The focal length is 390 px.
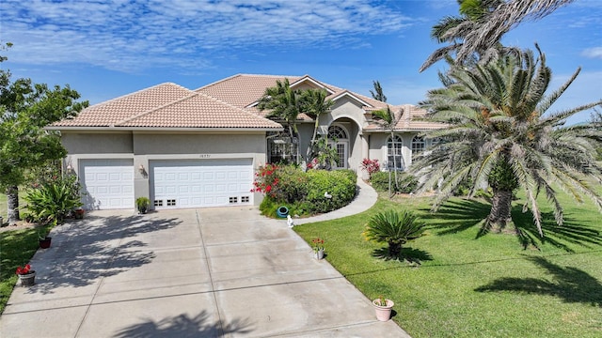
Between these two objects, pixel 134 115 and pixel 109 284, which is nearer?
pixel 109 284

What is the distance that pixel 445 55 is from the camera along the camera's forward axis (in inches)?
802

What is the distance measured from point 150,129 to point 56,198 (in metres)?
4.41

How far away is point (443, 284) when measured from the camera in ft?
30.1

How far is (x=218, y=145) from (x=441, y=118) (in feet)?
32.8

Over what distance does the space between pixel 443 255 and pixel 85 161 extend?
49.3ft

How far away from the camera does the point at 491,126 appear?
12.6 meters

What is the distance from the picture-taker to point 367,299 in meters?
8.37

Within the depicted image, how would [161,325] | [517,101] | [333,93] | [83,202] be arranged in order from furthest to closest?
[333,93] > [83,202] > [517,101] > [161,325]

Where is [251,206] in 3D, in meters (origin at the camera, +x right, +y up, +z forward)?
(-2.38, -1.79, 18.77)

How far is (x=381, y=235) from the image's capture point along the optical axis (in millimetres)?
10336

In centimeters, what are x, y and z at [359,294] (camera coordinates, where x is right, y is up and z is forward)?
(130, -278, 862)

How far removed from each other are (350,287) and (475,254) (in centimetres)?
470

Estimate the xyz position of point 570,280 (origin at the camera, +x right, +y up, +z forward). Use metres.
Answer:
(6.55, -2.71, 9.47)

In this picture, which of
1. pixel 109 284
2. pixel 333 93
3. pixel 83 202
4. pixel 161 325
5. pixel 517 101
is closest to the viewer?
pixel 161 325

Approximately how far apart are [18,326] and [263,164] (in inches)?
486

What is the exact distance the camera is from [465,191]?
21859mm

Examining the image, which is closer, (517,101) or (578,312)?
(578,312)

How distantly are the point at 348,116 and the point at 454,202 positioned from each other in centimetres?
854

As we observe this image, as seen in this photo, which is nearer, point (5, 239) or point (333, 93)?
point (5, 239)

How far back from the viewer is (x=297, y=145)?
2395 cm

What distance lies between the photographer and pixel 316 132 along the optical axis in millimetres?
23281

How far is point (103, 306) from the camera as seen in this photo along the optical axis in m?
7.91
